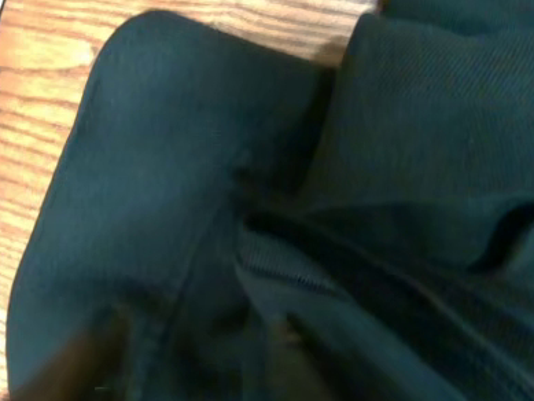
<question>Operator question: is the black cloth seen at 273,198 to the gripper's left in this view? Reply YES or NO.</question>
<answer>NO.</answer>
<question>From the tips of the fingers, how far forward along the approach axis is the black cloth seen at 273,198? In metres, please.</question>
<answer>0.061</answer>
